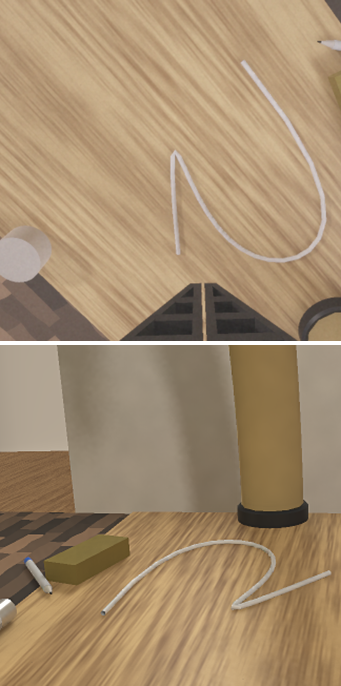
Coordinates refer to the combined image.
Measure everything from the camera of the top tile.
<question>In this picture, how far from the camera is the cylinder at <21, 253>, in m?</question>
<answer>Roughly 0.411 m</answer>
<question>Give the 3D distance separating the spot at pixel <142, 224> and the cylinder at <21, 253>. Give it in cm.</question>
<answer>Roughly 13.4 cm</answer>
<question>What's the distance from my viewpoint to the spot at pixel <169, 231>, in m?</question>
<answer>Roughly 0.421 m</answer>
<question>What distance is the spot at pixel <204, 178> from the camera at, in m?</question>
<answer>Roughly 0.400 m</answer>
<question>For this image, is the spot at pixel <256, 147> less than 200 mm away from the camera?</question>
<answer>No</answer>
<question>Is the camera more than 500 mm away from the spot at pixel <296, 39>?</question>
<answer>No</answer>
